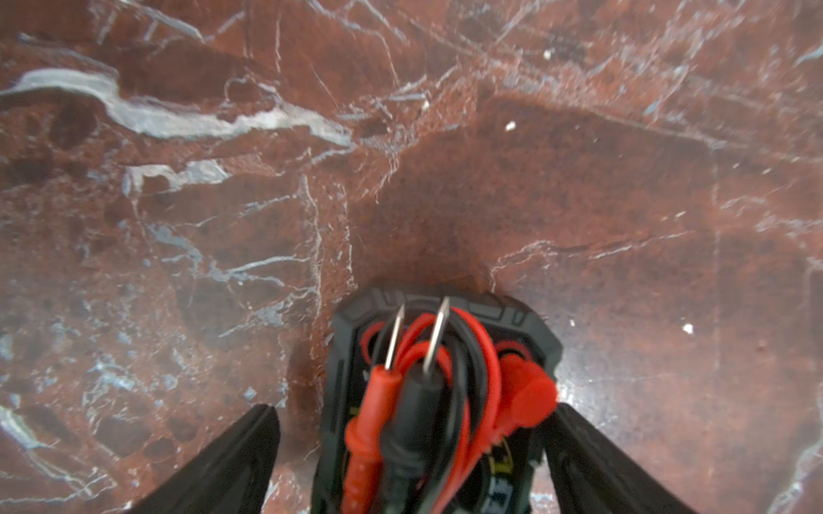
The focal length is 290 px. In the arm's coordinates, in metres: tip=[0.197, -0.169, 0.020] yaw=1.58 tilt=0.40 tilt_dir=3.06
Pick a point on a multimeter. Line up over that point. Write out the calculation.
Multimeter: at (428, 392)
Where the gripper would land: (408, 395)
Offset right in the picture ≈ 0.001 m
Offset up in the picture ≈ 0.029 m
Picture right, in the arm's axes = (cos(yaw), sin(yaw)) = (cos(1.58), sin(1.58)) = (-0.009, 1.000)
Picture up, in the arm's axes = (-sin(yaw), cos(yaw)) = (-1.000, -0.009)
Move = offset right × picture right + offset up × picture up = 0.001 × (-0.009, 1.000) + 0.029 × (-1.000, -0.009) = (-0.029, 0.001) m
Goal = tip + move = (0.197, -0.169) + (-0.029, 0.001) = (0.168, -0.168) m
Length of the move = √((-0.029)² + 0.001²) = 0.029 m
Lined up to begin with (within 0.02 m)? 0.029 ≥ 0.02, so no
